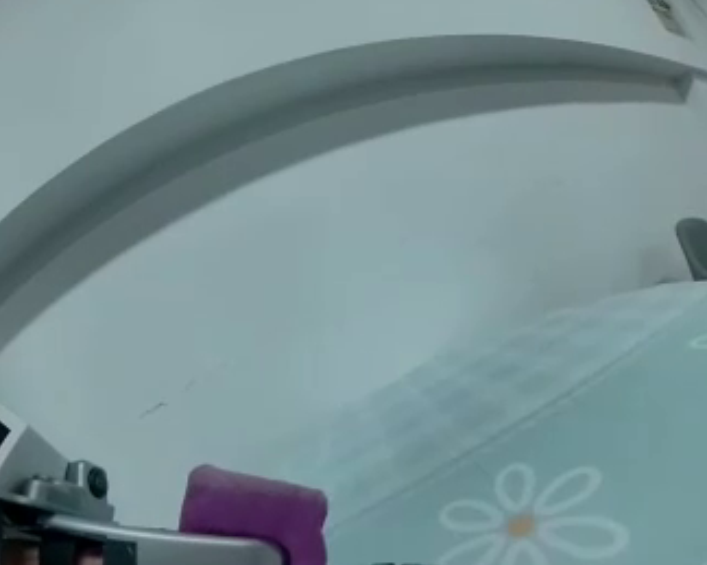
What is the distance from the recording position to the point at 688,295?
1.293 ft

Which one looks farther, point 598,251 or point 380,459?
point 598,251

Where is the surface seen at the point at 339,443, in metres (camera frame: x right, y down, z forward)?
(-0.032, 0.284, 0.541)

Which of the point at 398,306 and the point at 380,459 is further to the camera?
the point at 398,306

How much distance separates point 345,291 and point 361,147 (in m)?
0.35

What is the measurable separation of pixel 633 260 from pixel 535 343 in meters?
0.85

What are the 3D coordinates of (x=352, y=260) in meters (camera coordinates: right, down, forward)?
(-0.003, -0.050, 0.773)

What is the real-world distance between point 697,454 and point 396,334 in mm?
647

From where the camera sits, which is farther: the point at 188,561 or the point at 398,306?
the point at 398,306

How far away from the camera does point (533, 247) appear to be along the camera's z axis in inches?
34.97

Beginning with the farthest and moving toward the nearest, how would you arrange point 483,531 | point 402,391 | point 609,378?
point 402,391 > point 609,378 > point 483,531

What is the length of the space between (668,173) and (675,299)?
1.22 m

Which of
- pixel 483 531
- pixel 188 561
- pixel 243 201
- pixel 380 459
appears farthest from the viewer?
pixel 243 201

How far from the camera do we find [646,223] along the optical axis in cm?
103.5

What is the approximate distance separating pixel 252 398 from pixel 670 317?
79.2 centimetres

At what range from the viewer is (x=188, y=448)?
0.64 metres

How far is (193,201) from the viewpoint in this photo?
2.377ft

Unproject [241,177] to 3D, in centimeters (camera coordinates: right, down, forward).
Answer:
(-24.5, -23.6, 75.2)

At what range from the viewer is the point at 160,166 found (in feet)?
2.37

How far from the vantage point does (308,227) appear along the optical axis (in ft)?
2.51

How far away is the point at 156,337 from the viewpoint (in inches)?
26.29

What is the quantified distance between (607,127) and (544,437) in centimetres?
131.4

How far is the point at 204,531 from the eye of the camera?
0.377 ft
